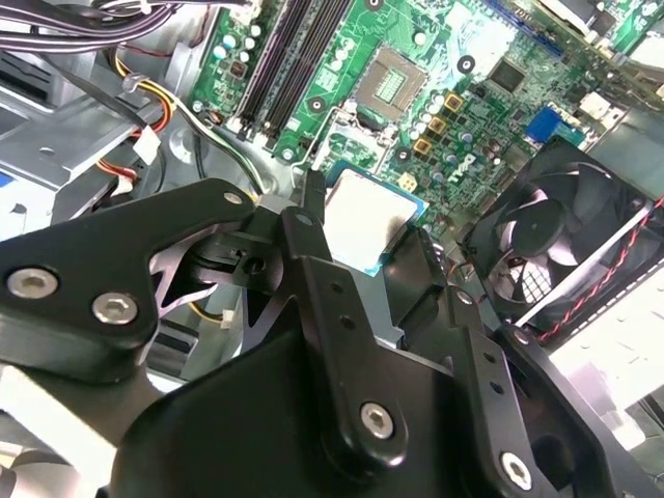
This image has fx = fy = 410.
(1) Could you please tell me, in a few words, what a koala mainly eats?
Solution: Eucalyptus leaves
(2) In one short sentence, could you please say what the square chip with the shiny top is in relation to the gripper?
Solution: The chip is held between the fingers of the black gripper.
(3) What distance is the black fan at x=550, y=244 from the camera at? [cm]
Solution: 22.2
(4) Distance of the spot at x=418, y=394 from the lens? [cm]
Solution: 8.2
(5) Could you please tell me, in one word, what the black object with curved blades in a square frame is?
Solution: Fan
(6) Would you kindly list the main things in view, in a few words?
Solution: Gripper, processor chip, circuit board, fan, cables
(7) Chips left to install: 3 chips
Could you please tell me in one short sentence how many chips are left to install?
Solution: There are 3 chips left to install.
